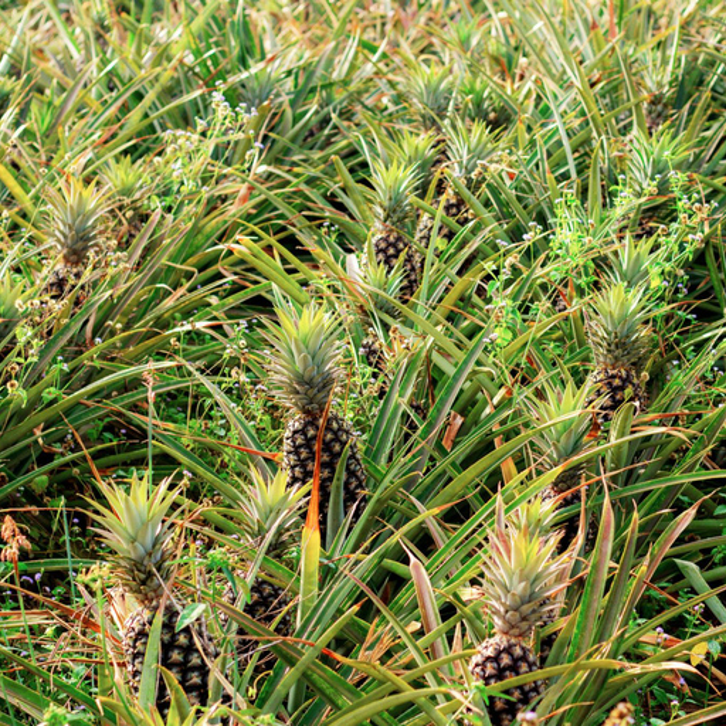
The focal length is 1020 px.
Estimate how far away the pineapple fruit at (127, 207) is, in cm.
366.8
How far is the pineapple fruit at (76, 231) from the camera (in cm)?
327.0
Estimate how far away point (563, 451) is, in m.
2.441
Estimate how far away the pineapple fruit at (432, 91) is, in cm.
429.3
